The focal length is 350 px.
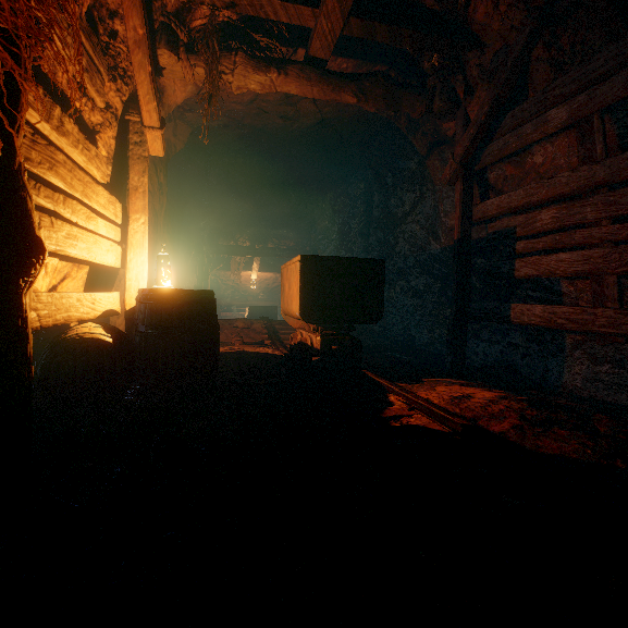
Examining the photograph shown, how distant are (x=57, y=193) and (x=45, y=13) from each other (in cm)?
148

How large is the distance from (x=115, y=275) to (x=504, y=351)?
584 cm

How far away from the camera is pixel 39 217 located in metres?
2.27

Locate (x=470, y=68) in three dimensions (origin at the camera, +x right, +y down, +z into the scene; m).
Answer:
(1.97, -3.10, 4.42)

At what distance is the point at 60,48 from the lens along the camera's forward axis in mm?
2574

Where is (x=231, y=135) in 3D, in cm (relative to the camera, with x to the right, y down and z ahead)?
(-183, -393, 767)

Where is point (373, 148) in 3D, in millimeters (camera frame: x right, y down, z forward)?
(1326, -3690, 7790)

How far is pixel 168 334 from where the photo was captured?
9.36ft

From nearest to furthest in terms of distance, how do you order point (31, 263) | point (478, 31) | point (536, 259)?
point (31, 263) → point (536, 259) → point (478, 31)

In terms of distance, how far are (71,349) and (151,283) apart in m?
4.54

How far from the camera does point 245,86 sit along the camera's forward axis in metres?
4.39

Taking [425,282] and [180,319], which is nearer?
[180,319]

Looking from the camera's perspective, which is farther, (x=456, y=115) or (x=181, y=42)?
(x=456, y=115)

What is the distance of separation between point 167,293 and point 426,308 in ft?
18.1

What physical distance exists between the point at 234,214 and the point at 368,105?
8204mm

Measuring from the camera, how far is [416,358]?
242 inches

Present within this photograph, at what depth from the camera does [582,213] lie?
3.33 metres

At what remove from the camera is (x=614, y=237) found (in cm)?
306

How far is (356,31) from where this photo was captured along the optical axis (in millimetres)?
4084

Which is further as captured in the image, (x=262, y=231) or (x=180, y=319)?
(x=262, y=231)

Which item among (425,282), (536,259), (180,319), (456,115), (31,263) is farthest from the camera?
(425,282)

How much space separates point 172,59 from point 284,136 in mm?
3994

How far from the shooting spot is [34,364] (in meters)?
3.38
